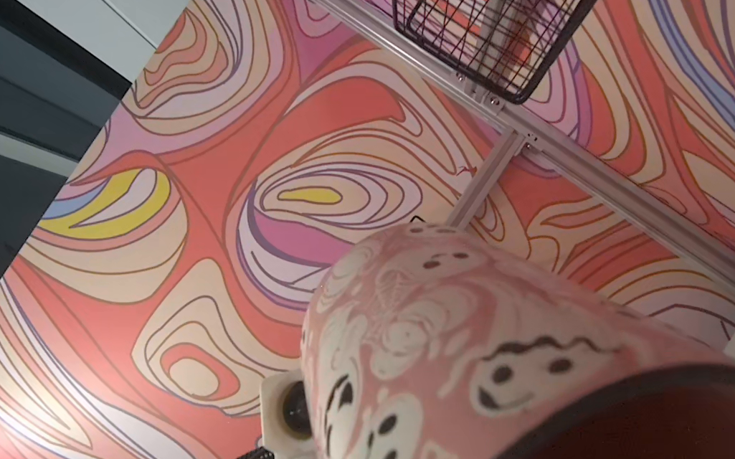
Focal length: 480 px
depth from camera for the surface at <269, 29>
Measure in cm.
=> 79.5 cm
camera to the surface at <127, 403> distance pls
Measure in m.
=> 0.751 m
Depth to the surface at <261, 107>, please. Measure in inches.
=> 30.8 in
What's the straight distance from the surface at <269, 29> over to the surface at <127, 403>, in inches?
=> 23.9 in
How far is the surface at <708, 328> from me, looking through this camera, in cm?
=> 68.3 cm
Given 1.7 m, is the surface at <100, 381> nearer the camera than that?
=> yes
